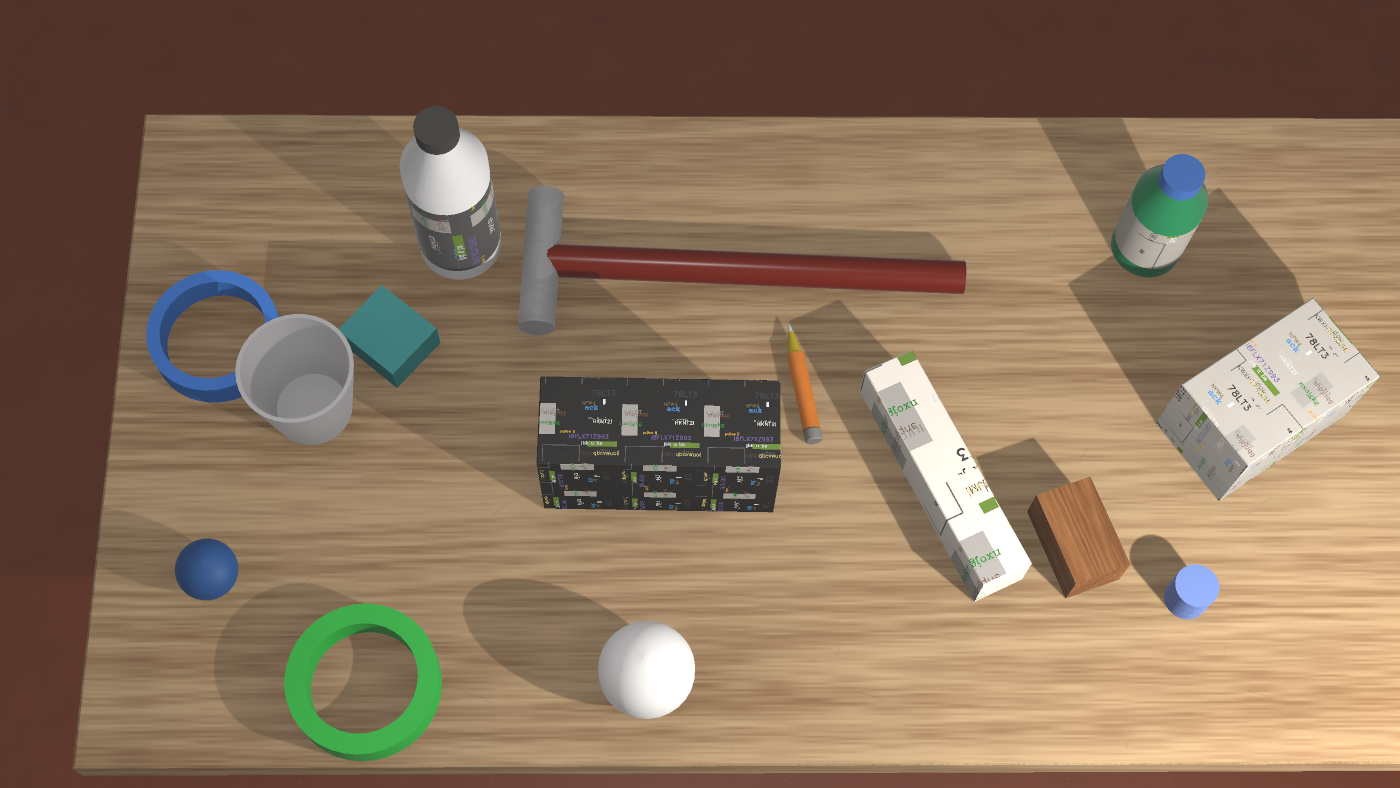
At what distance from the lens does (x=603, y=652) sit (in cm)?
131.2

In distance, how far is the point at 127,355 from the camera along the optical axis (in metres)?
1.433

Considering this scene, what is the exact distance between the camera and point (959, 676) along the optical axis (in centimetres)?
135.7

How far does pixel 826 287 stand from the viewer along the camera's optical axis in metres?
1.451

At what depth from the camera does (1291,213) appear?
4.903ft

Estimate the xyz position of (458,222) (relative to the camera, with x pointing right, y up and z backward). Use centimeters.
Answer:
(-17.0, 12.1, -137.5)

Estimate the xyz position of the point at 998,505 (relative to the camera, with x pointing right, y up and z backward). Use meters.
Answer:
(0.208, -0.078, -1.360)

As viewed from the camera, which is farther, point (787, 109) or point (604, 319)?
point (787, 109)

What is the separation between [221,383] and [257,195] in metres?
0.165

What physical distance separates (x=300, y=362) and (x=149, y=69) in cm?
95.3

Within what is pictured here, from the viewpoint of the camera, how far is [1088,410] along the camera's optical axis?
143.2 cm

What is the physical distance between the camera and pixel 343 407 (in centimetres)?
136.7

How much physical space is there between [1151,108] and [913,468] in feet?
3.297

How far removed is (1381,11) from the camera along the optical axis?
2.291 meters

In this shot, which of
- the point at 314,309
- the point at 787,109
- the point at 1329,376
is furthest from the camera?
the point at 787,109

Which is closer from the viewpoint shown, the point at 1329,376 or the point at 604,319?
the point at 1329,376

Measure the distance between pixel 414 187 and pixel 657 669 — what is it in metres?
0.369
